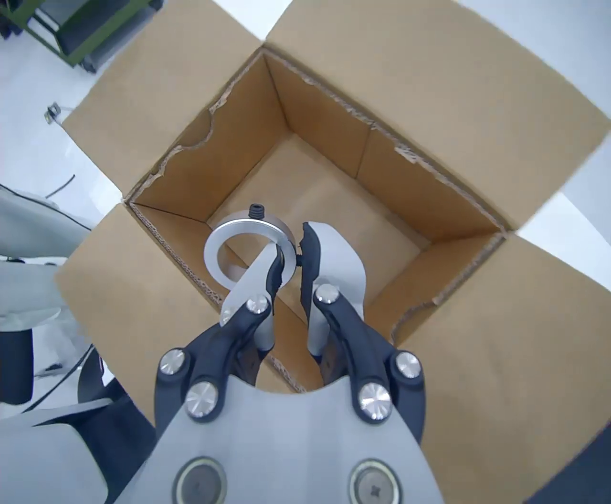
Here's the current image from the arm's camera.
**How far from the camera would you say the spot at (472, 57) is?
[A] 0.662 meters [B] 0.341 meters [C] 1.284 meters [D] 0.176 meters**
D

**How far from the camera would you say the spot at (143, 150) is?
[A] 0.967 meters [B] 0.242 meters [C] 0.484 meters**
B

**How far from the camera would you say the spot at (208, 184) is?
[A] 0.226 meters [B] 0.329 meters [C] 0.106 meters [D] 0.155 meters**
B

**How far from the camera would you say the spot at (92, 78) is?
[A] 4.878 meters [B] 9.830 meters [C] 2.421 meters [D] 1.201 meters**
D

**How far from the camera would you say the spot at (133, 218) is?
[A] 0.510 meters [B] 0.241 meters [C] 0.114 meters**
B

